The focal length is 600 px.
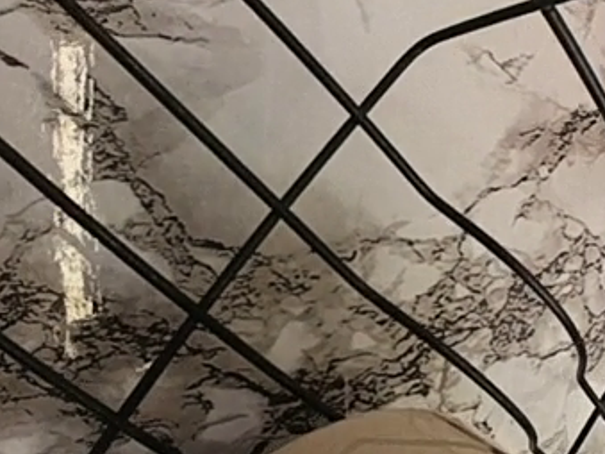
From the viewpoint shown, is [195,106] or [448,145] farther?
[448,145]

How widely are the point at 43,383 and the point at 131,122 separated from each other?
2.43 inches

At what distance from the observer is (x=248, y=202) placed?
0.149m

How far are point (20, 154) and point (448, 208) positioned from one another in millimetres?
125

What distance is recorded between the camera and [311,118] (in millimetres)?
158

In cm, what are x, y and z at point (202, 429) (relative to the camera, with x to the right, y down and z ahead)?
(-2.6, 5.0, 14.3)

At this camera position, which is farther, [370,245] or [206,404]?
[370,245]

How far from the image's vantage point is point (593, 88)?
0.229 m

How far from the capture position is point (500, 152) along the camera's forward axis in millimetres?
198

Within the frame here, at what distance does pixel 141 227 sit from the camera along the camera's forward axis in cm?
13.5

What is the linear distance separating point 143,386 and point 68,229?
41 mm

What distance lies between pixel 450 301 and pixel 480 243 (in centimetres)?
2.3

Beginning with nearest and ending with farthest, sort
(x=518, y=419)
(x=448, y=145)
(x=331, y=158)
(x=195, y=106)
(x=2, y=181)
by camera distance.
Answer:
(x=2, y=181) < (x=195, y=106) < (x=331, y=158) < (x=448, y=145) < (x=518, y=419)

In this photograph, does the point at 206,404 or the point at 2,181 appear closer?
the point at 2,181

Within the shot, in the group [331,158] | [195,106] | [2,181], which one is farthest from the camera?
[331,158]

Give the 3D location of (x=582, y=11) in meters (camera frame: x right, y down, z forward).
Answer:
(0.116, -0.093, 0.226)

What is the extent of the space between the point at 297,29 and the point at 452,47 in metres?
0.058

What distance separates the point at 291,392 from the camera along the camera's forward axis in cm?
15.7

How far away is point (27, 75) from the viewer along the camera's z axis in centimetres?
12.0

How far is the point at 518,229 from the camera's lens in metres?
0.203

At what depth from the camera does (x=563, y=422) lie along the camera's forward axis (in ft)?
0.736

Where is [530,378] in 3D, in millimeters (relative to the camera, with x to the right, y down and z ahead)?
(86, 56, 211)
